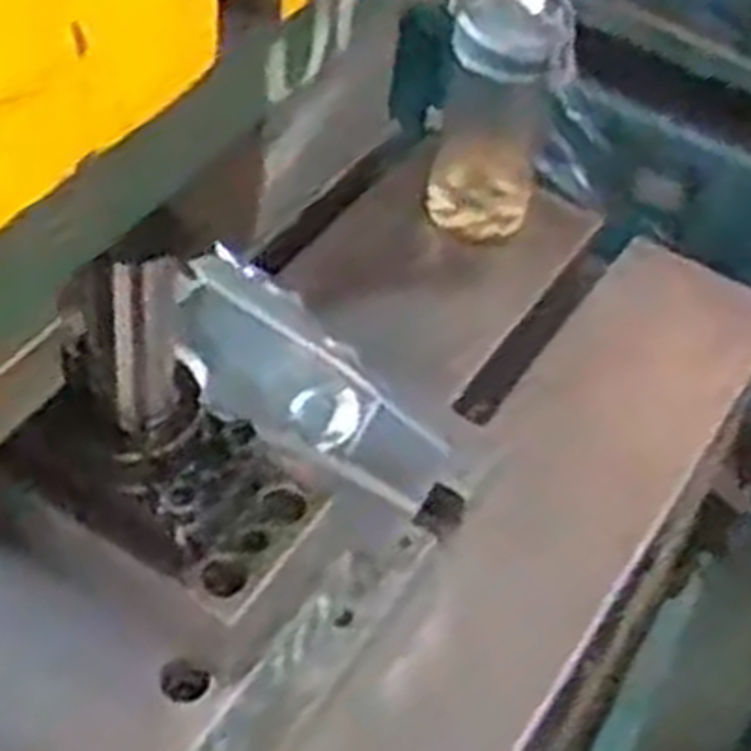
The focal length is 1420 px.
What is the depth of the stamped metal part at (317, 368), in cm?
75.3
